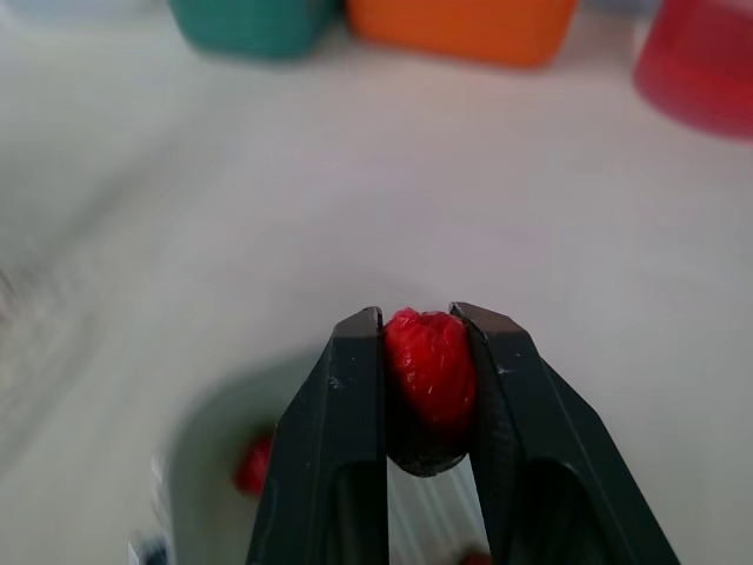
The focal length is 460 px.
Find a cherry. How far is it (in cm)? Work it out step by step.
Pixel: (428, 366)
Edges: (428, 312), (435, 473)
Size in pixels = √((435 − 428)² + (473 − 312)²) = 161 px
True size ≈ 2.7 cm
Distance = focal length × true size ÷ size in pixels = 460 × 2.7 ÷ 161 = 7.7 cm
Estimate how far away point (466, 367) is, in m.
0.074
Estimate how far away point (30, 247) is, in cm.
31.1
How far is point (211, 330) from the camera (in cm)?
27.5
